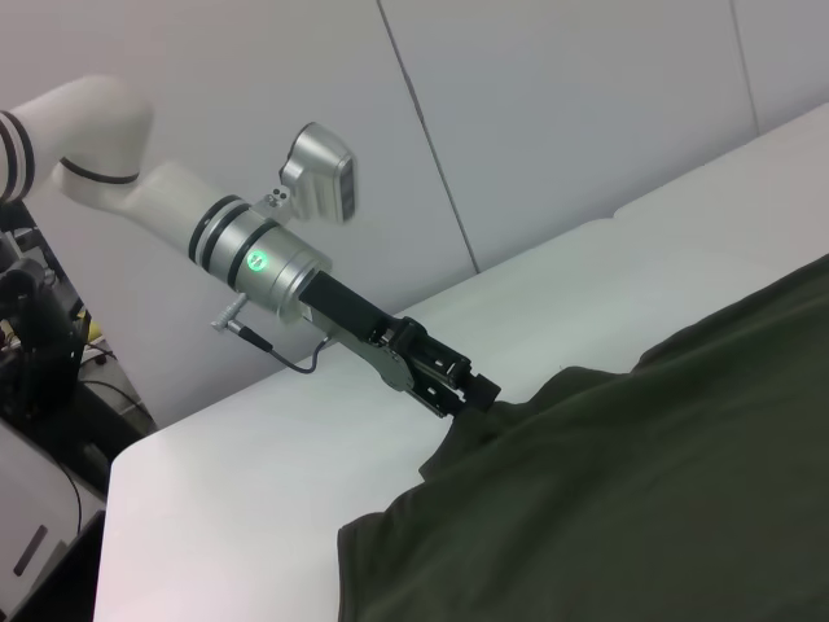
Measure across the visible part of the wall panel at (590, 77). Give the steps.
Real span ≈ 37.6 cm
Opposite edges: (432, 135), (736, 24)
Span in the image = √((736 − 432)² + (135 − 24)²) = 324 px
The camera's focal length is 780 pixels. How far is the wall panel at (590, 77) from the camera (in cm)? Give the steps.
Depth = focal length × real span ÷ span in the image = 780 × 37.6 ÷ 324 = 90.5 cm
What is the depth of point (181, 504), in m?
0.657
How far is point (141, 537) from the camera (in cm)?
63.4
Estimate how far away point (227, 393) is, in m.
0.865
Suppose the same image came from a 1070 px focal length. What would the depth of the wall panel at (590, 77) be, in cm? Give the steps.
Depth = focal length × real span ÷ span in the image = 1070 × 37.6 ÷ 324 = 124.2 cm
